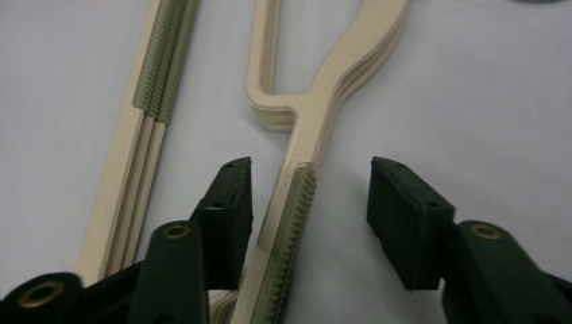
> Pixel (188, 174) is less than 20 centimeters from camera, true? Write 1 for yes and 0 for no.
1
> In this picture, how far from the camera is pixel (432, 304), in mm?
93 millimeters
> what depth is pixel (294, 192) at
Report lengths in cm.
10.9 centimeters
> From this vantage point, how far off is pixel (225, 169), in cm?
8.9 centimeters
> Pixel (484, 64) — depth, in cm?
12.3 centimeters
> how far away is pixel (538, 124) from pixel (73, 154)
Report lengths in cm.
20.8 centimeters
